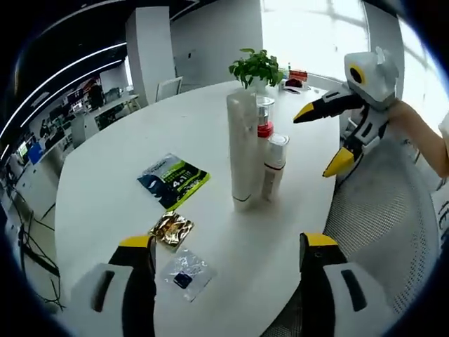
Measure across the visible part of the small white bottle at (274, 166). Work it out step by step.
Real span ≈ 2.9 cm
Endpoints: (263, 165), (283, 168)
Apparent span = √((283 - 263)² + (168 - 165)²) = 20 px
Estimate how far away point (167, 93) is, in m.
1.151
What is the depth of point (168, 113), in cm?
70.2
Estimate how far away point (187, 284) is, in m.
0.152
